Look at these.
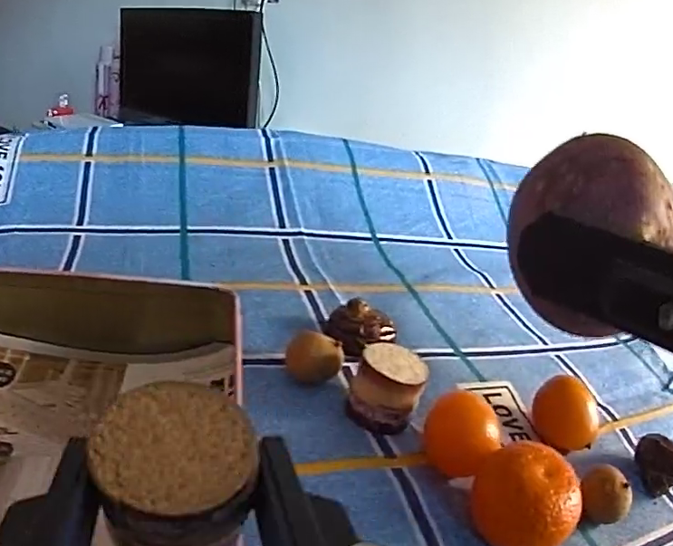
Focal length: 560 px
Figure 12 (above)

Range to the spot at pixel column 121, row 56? 1989 millimetres
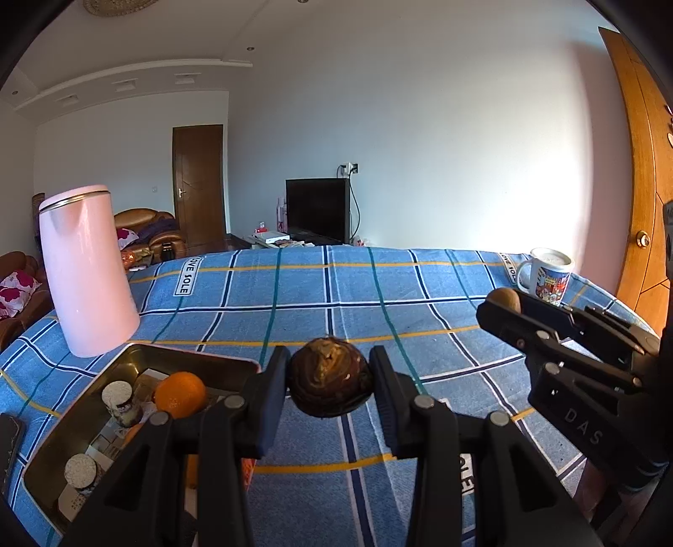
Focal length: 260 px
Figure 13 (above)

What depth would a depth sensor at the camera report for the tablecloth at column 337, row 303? 367 millimetres
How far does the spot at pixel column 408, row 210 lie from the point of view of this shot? 1418 millimetres
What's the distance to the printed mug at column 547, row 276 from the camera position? 334 millimetres
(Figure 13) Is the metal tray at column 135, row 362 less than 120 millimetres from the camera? no
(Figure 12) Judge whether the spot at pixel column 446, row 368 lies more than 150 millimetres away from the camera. yes
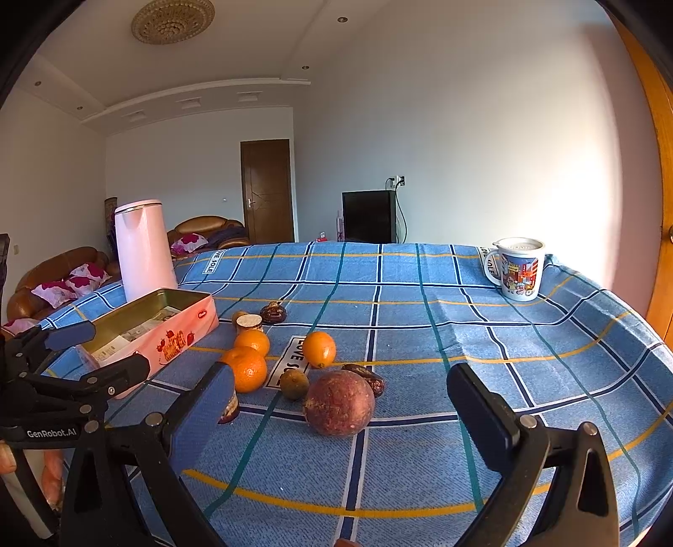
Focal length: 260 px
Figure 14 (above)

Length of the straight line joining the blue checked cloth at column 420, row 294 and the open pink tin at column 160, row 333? 387 millimetres
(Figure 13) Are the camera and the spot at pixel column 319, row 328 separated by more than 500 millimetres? no
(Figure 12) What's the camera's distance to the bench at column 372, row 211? 479 millimetres
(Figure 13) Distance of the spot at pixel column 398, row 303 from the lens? 373 millimetres
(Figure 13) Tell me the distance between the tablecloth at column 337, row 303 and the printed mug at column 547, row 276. 380 millimetres
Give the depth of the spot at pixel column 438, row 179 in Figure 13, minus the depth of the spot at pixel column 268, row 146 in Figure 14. -2729 millimetres
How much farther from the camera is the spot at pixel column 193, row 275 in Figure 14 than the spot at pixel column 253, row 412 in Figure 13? 482 millimetres
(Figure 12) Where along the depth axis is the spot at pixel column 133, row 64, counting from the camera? 1963 millimetres
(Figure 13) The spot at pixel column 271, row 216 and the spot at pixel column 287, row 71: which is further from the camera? the spot at pixel column 271, row 216
